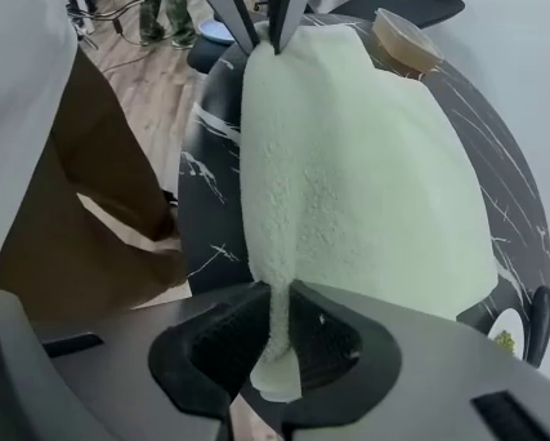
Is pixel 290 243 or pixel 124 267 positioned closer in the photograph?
pixel 290 243

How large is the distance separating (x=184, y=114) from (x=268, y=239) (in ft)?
3.58

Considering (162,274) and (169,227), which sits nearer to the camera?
(162,274)

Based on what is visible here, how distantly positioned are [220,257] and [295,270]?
0.05 metres

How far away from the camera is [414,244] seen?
136mm

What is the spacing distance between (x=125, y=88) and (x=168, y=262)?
3.922ft

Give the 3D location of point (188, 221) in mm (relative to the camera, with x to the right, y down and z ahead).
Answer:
(-57, 2, 123)

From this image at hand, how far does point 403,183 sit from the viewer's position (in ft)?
0.47

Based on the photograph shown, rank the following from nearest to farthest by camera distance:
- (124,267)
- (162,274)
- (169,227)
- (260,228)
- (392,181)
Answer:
(260,228) < (392,181) < (124,267) < (162,274) < (169,227)

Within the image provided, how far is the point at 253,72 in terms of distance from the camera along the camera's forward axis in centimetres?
13.0

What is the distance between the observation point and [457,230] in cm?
14.5

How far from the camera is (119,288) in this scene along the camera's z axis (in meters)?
0.26

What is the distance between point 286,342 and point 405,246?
10.8 cm

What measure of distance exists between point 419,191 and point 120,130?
1.390 feet

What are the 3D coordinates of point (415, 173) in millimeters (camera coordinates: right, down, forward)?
(124, -38, 146)

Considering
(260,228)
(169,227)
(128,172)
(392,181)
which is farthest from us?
(169,227)

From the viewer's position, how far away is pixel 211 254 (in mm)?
120

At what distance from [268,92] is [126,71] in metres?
1.59

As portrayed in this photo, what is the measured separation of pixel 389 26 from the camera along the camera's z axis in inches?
8.18

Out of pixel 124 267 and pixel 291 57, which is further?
pixel 124 267

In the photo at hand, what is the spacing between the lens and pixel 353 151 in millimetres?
139

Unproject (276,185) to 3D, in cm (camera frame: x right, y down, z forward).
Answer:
(0.1, -2.2, 12.1)

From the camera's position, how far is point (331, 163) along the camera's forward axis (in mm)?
135
